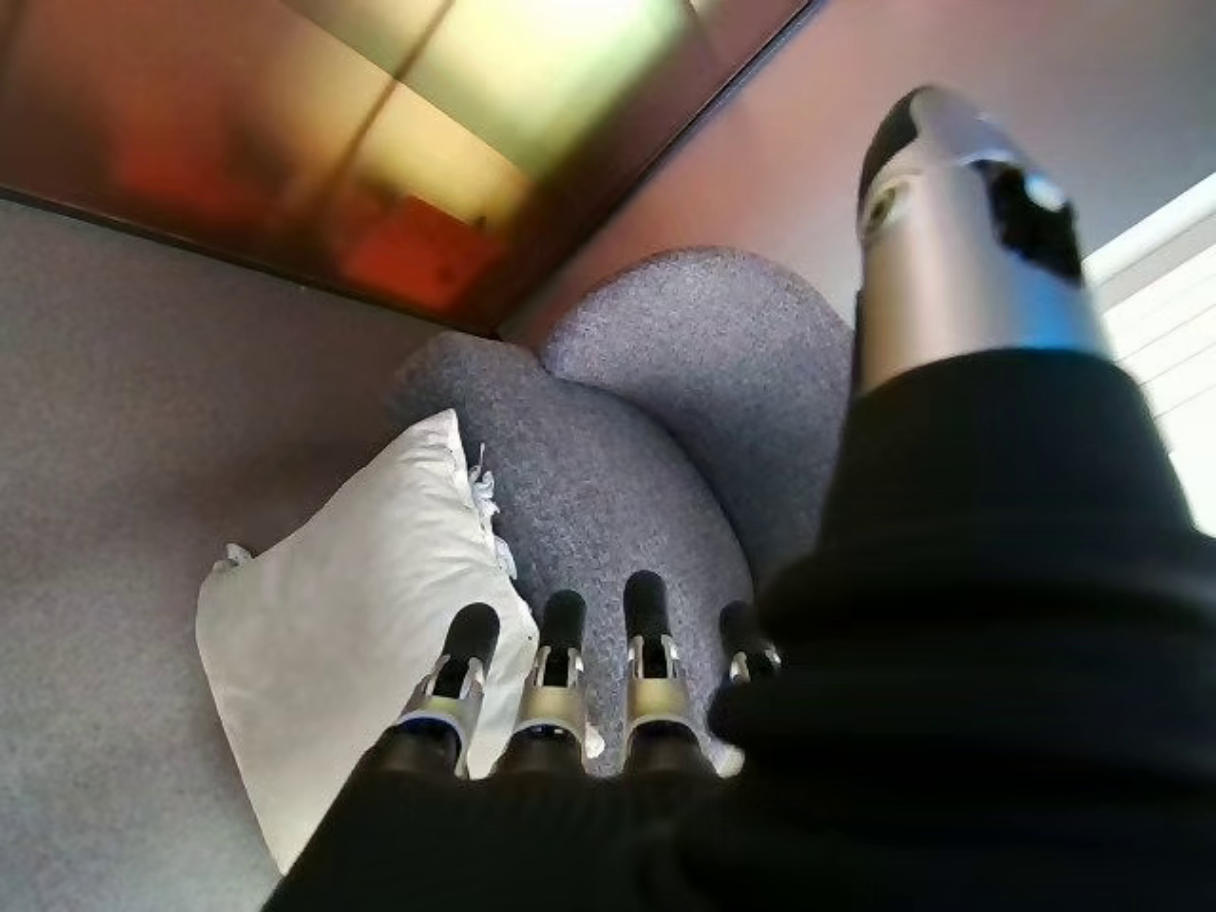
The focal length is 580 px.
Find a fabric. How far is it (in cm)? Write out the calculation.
Position in the image: (318, 631)
Edges: (215, 697), (509, 585)
Size in the image = √((509 - 215)² + (697 - 585)²) = 315 px
Actual size ≈ 34.3 cm
Depth = focal length × actual size / size in the image = 580 × 34.3 / 315 = 63.2 cm
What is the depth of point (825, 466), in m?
1.091
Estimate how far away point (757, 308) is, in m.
1.055
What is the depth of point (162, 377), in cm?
86.8
